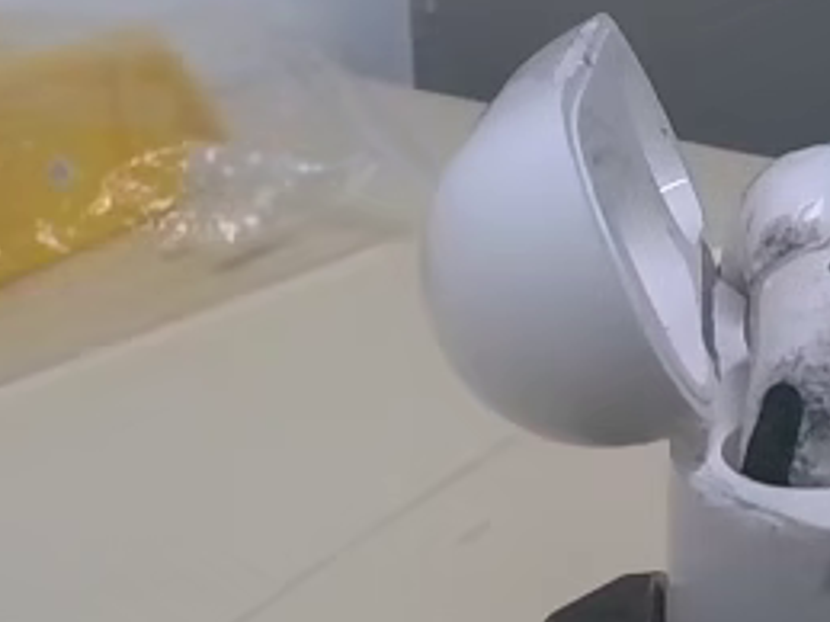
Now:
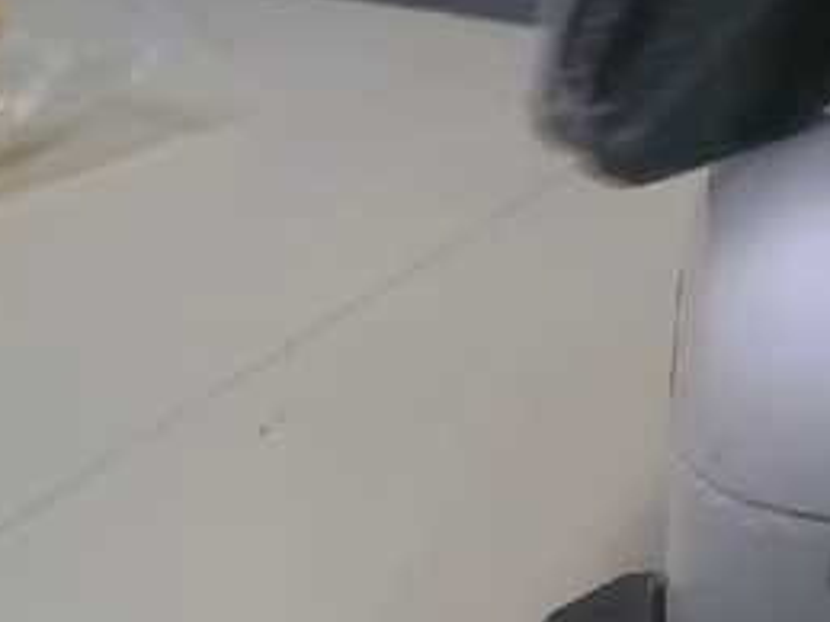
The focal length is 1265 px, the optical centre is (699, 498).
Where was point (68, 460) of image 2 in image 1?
[302, 556]
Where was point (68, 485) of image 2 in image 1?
[303, 580]
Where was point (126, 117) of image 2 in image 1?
[334, 225]
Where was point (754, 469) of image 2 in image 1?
moved
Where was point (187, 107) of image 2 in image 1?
[388, 216]
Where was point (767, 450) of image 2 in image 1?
moved
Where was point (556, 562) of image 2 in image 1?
out of view
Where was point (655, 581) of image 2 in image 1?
on the gripper
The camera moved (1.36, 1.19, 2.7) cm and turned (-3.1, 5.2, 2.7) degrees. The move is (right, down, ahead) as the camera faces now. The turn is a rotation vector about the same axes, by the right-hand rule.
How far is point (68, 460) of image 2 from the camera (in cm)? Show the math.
Match in image 1: (302, 556)
Lens distortion: small
Corrected for the turn = (302, 556) rotated by (3.1, -5.2, -2.7) degrees = (174, 510)
Disparity in x = 174 - 68 = 106 px
Pixels from centre = 174 - 699 = -525 px
Depth = (focal length * move right - pixels from centre * move ahead) / disparity = (1265 * 1.36 - (-525) * 2.7) / 106 = (1720.4 - (-1417.5)) / 106 = 3137.9 / 106 = 29.6 cm
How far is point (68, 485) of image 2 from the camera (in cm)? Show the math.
Match in image 1: (303, 580)
Lens distortion: small
Corrected for the turn = (303, 580) rotated by (3.1, -5.2, -2.7) degrees = (177, 535)
Disparity in x = 177 - 68 = 109 px
Pixels from centre = 177 - 699 = -522 px
Depth = (focal length * move right - pixels from centre * move ahead) / disparity = (1265 * 1.36 - (-522) * 2.7) / 109 = (1720.4 - (-1409.4)) / 109 = 3129.8 / 109 = 28.7 cm
